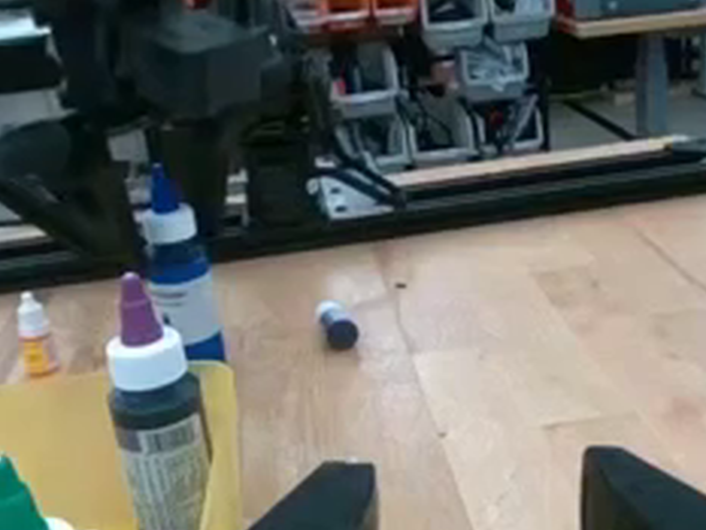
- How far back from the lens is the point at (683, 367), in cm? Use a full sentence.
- In camera coordinates, the point at (683, 367) has a depth of 49.4 centimetres.
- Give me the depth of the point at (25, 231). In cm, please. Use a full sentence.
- The distance between the lens and the point at (25, 231) is 81.3 centimetres.
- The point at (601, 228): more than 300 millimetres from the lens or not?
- Yep.
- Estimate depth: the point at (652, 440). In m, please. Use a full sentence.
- Relative to the camera, the point at (652, 440) sits at a depth of 0.432 metres.
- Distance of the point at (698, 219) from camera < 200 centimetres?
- Yep.
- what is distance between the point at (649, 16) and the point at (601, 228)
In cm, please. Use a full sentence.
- The 3D distance between the point at (649, 16) and the point at (601, 228) comes to 177.5 centimetres.
